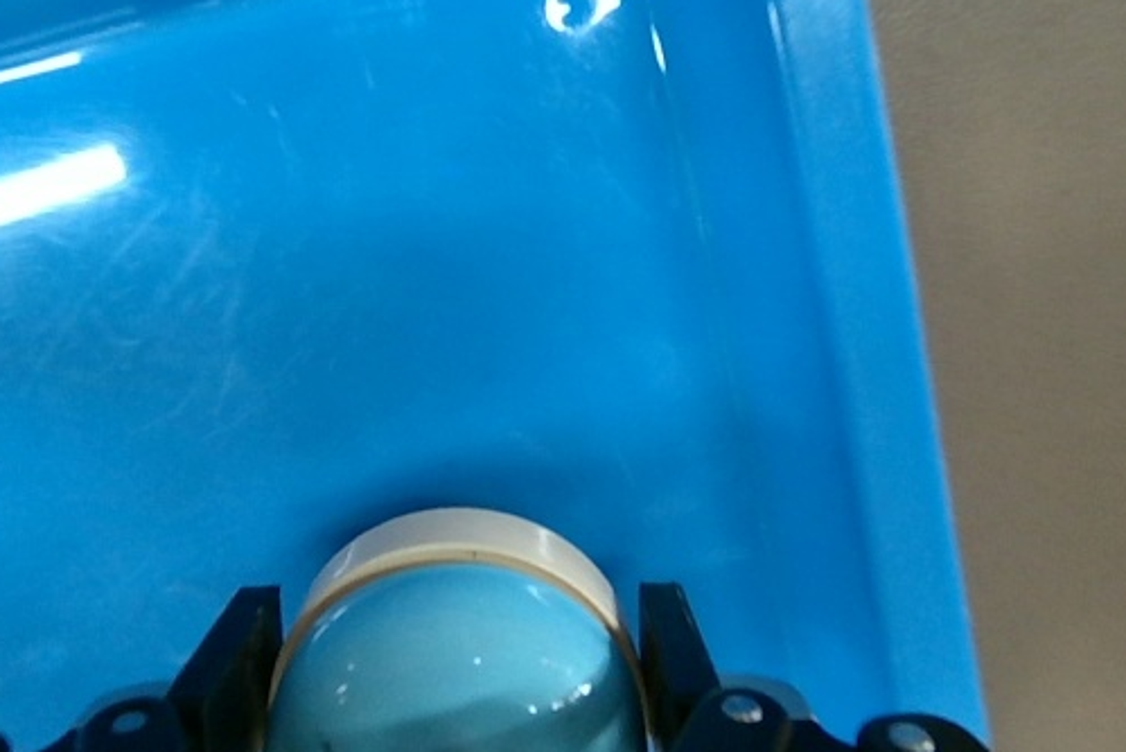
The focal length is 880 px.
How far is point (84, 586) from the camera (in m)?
0.17
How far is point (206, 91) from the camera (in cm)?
15.4
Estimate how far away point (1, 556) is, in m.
0.17
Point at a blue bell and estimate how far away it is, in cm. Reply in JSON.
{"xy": [461, 716], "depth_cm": 11.8}
